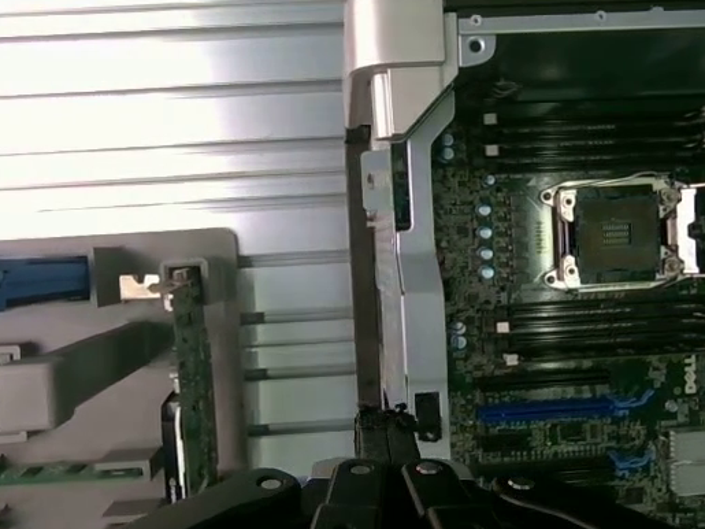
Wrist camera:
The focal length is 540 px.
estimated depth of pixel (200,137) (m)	0.38
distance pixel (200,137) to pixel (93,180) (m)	0.08
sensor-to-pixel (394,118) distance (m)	0.21
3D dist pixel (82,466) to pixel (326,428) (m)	0.17
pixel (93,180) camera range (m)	0.38
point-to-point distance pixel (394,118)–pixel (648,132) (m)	0.24
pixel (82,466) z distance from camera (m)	0.36
